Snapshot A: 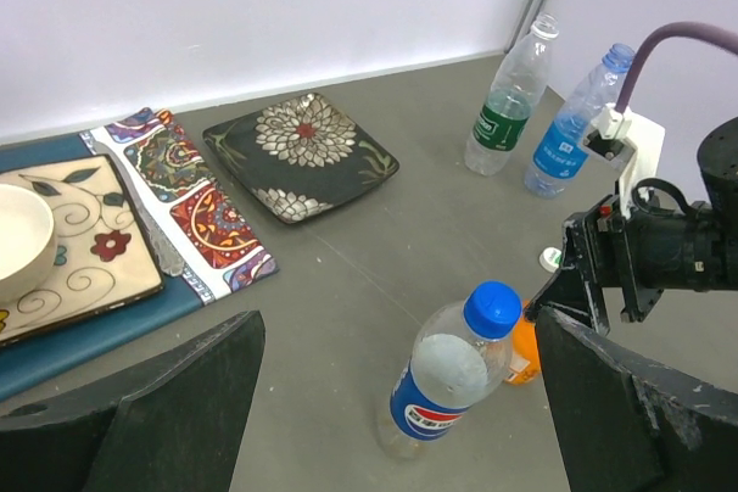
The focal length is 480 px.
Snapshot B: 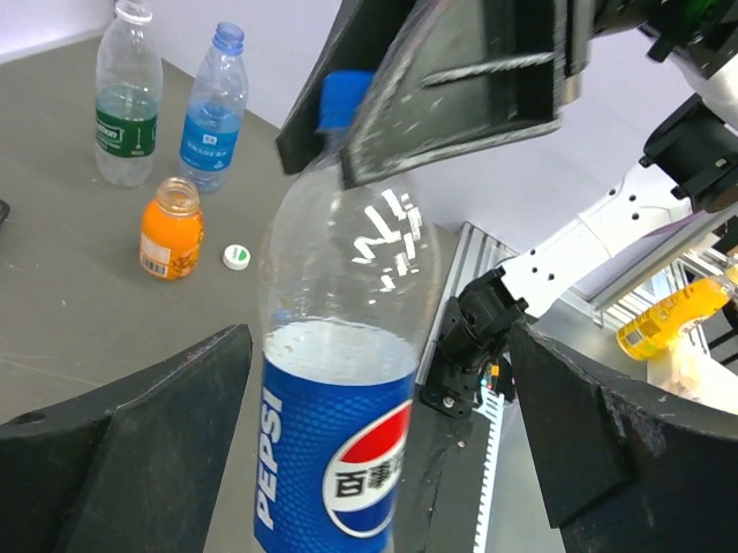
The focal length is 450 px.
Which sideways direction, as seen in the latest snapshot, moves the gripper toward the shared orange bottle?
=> Left
